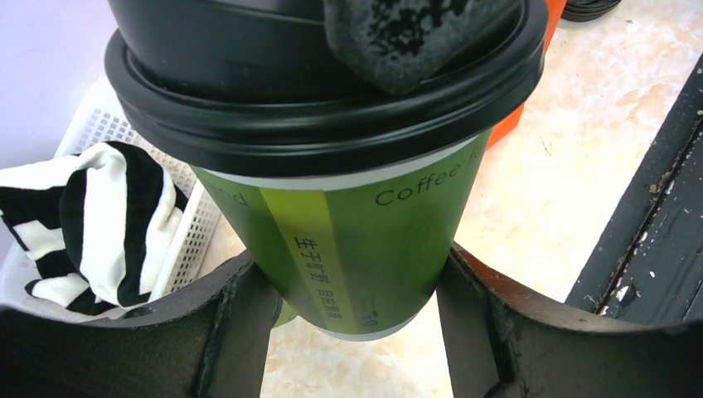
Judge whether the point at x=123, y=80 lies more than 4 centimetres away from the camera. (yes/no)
yes
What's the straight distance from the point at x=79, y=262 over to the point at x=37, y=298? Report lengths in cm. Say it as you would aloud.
twelve centimetres
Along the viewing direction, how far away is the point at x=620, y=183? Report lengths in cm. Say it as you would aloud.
forty-one centimetres
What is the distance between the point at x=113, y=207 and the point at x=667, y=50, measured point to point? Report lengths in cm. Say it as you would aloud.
sixty-nine centimetres
